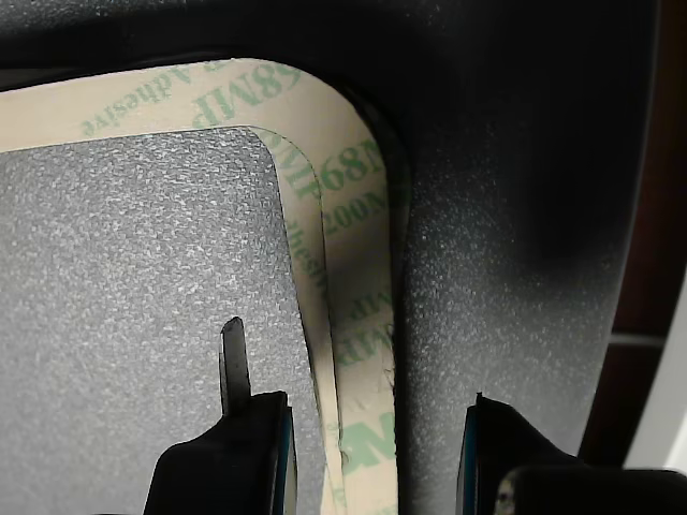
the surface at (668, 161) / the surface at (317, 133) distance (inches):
3
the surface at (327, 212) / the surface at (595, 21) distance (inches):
2
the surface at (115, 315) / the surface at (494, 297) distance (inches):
3
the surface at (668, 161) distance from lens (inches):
5
